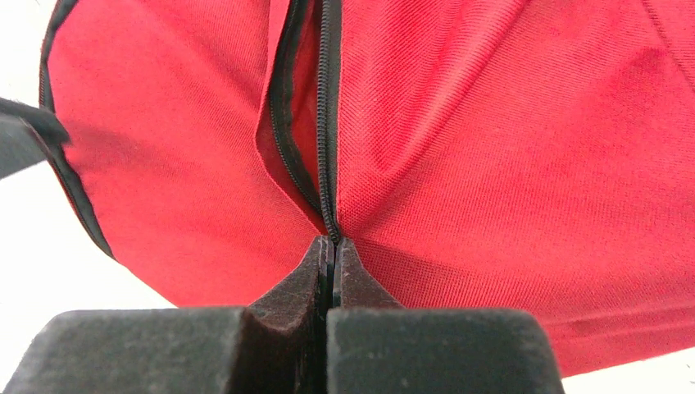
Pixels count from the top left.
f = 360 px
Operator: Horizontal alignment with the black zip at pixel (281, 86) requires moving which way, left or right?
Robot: left
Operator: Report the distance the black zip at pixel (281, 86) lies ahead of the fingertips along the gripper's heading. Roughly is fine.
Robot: about 8 cm
